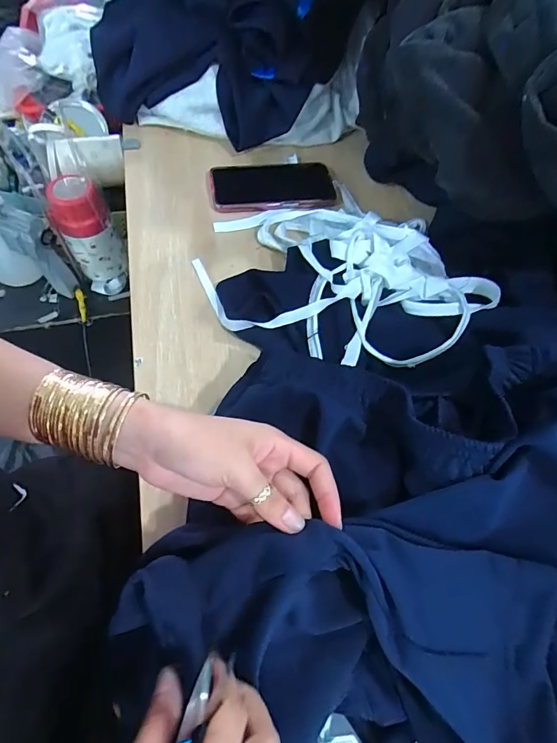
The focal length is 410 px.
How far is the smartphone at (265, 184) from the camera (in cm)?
54.5
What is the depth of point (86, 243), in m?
0.761
